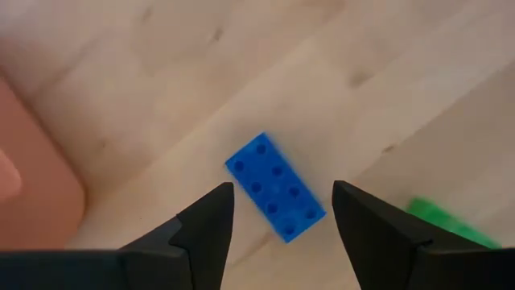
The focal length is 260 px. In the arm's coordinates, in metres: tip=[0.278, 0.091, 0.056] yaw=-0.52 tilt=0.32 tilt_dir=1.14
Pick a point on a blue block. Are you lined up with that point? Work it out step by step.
Blue block: pixel (275, 187)
Where the gripper would land: (279, 177)
Offset right in the picture ≈ -0.003 m
Offset up in the picture ≈ -0.005 m
Picture right, in the arm's axes = (cos(yaw), sin(yaw)) = (cos(-0.52), sin(-0.52)) = (0.868, -0.497)
Picture up, in the arm's axes = (-sin(yaw), cos(yaw)) = (0.497, 0.868)
Move = offset right × picture right + offset up × picture up = -0.003 × (0.868, -0.497) + (-0.005) × (0.497, 0.868) = (-0.005, -0.003) m
Target = tip + move = (0.278, 0.091) + (-0.005, -0.003) = (0.273, 0.088) m
Length of the move = √((-0.005)² + (-0.003)²) = 0.006 m
Lined up (within 0.02 m)? 0.006 < 0.02, so yes
